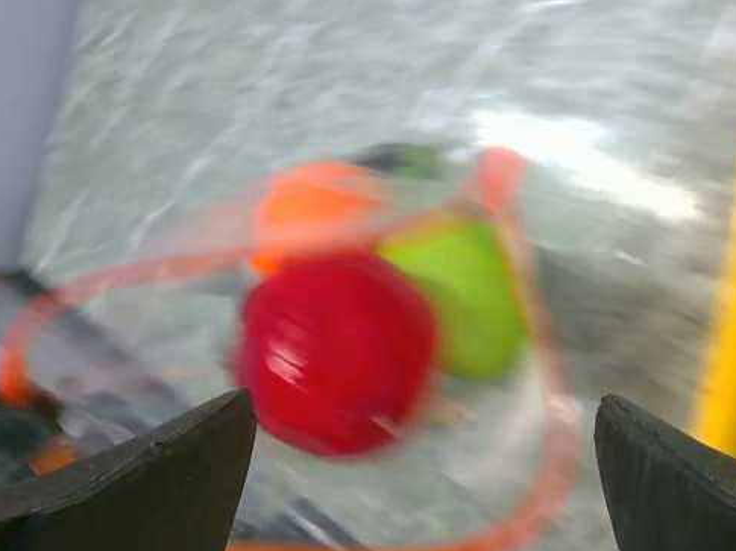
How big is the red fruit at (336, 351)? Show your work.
Actual size ≈ 6.5 cm
Opposite edges: (336, 255), (336, 456)
Apparent size = 456 − 255 = 201 px
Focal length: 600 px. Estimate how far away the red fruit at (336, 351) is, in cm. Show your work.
Distance = focal length × actual size / apparent size = 600 × 6.5 / 201 = 19.4 cm
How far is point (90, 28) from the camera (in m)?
0.51
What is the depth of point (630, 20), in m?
0.32
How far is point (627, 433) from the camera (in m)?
0.12
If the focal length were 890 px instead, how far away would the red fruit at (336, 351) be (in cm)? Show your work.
Distance = focal length × actual size / apparent size = 890 × 6.5 / 201 = 28.8 cm
